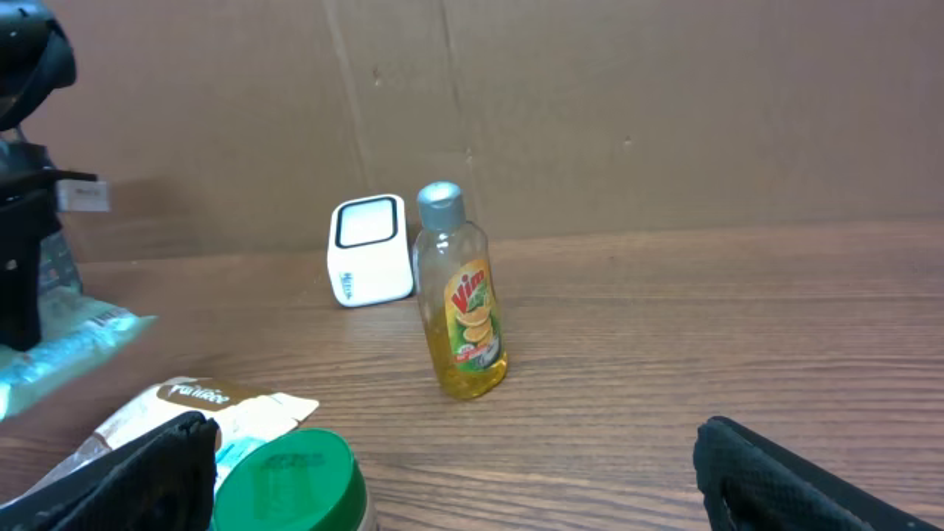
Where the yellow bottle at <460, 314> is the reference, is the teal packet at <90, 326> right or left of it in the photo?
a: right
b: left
b
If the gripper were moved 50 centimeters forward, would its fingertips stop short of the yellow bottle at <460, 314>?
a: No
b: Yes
a
